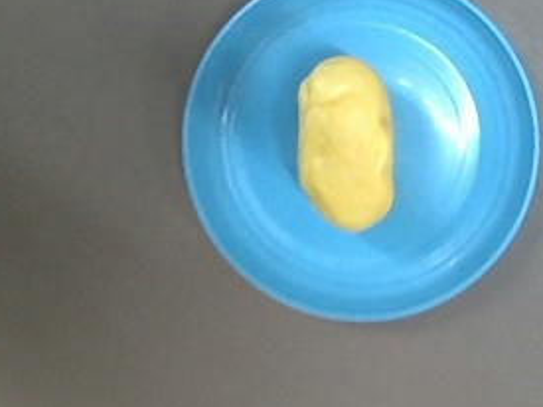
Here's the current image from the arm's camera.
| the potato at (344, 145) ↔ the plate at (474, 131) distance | 8.3 centimeters |
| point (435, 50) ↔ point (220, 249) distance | 16.6 centimeters |
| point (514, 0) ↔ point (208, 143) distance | 18.9 centimeters |
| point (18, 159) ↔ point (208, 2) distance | 15.0 centimeters |
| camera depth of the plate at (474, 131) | 41.6 centimeters |
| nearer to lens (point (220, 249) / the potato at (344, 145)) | the potato at (344, 145) |
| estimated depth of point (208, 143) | 44.0 centimeters |
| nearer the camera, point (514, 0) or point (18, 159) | point (514, 0) |
